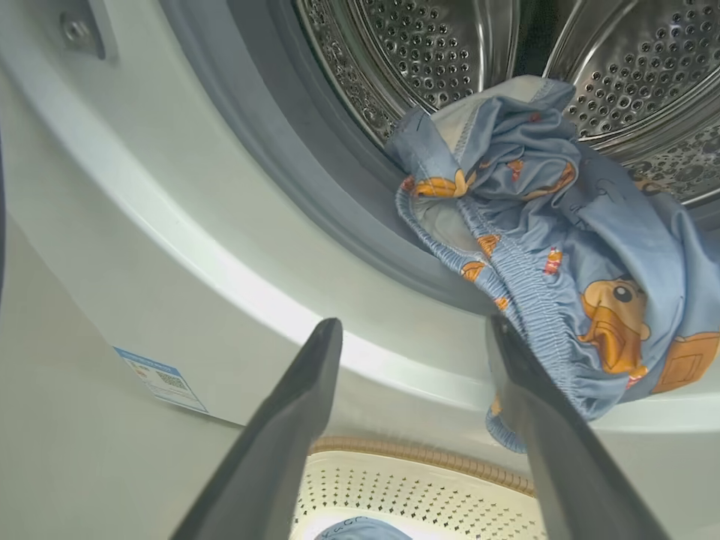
The z-distance from the camera to the surface at x=185, y=82 is 16.0 cm.
The range from the camera to the surface at x=153, y=420 is 42.5 cm.
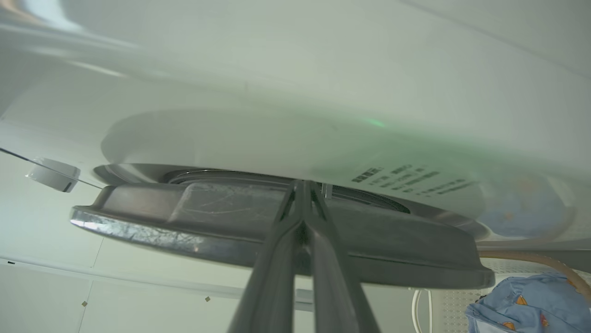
The z-distance from the camera to the surface at x=433, y=26 is 10.2 cm.
The range from the camera to the surface at x=357, y=17 is 9.4 cm.
